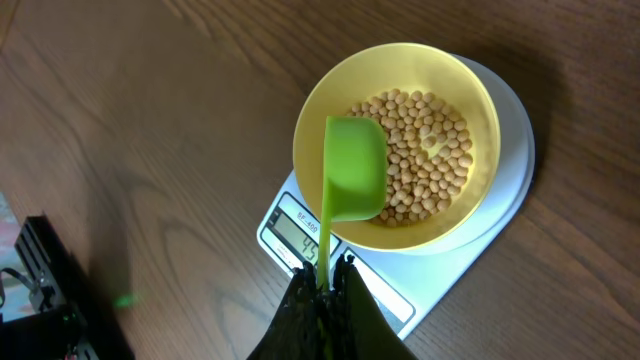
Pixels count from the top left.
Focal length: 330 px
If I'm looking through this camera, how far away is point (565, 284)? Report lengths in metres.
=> 0.209 m
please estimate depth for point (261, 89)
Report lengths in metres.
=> 0.334 m
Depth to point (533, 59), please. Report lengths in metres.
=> 0.226 m
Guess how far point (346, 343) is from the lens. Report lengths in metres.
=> 0.061 m
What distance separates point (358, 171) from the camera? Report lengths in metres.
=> 0.113 m
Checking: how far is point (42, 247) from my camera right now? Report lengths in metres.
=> 0.475 m
